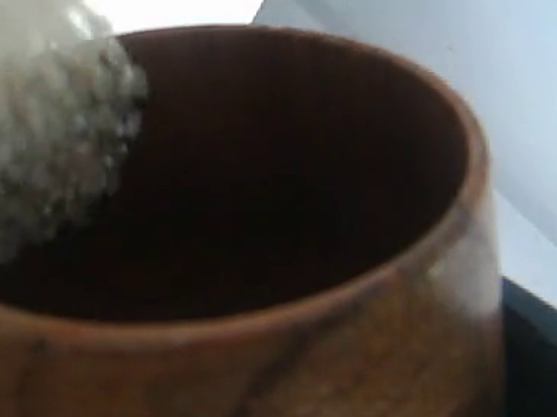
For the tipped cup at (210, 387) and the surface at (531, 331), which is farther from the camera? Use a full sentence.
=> Of the tipped cup at (210, 387) and the surface at (531, 331), the more distant from the viewpoint is the surface at (531, 331).
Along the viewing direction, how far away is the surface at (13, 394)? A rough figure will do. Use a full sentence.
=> The distance from the camera to the surface at (13, 394) comes out to 6 cm.
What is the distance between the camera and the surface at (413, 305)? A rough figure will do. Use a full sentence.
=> The camera is separated from the surface at (413, 305) by 7 cm.
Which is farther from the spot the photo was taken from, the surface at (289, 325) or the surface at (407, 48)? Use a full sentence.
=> As for the surface at (289, 325) and the surface at (407, 48), the farther away is the surface at (407, 48).
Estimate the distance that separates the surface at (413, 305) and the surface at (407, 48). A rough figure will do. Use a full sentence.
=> The surface at (407, 48) lies at a distance from the surface at (413, 305) of about 52 cm.
